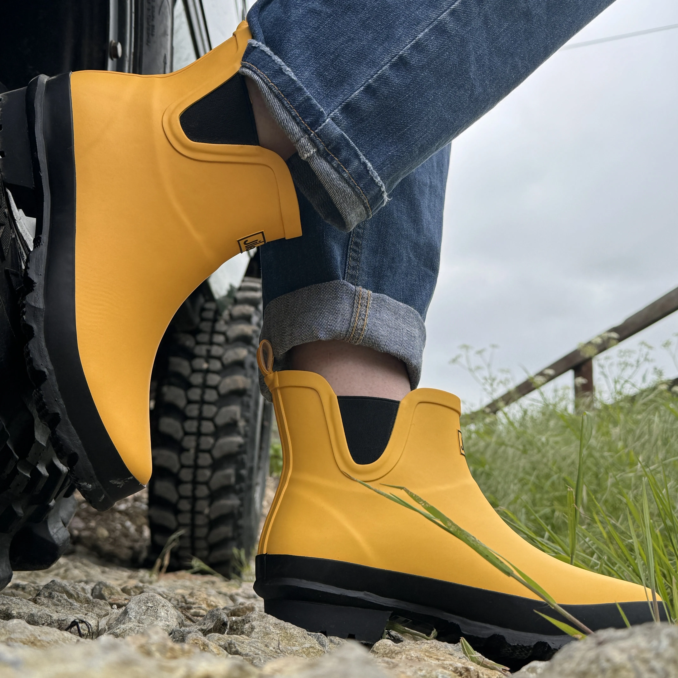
Q1. Say the depth of the rolled denim cuff at (316,144). Tell me briefly.
A1. Maybe 597 mm.

Q2. Nearer to camera: the spot at (348,294), or the black rubber trim at (61,314)? Tell me briefly.
A2. It looks like the black rubber trim at (61,314) is nearer.

Q3. Say the depth of the rock at (274,636). Tell me briefly.
A3. The rock at (274,636) sits about 582 mm away.

Q4. Can you tell how far the blade of grass at (476,547) is from the camera? Tell me briefly.
A4. The depth is 498 mm.

